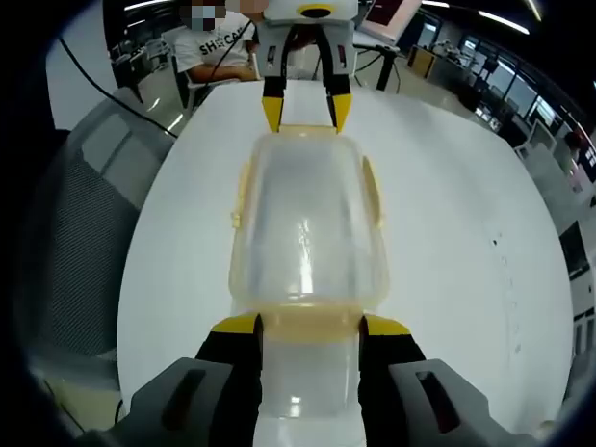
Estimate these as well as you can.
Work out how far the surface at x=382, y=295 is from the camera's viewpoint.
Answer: 19.5 cm.
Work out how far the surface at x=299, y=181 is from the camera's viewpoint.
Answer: 24.0 cm.
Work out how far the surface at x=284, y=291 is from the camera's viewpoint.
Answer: 17.9 cm.
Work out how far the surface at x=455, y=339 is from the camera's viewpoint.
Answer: 16.4 cm.
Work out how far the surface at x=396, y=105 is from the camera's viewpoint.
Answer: 43.6 cm.
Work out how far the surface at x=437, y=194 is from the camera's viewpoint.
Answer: 27.7 cm.
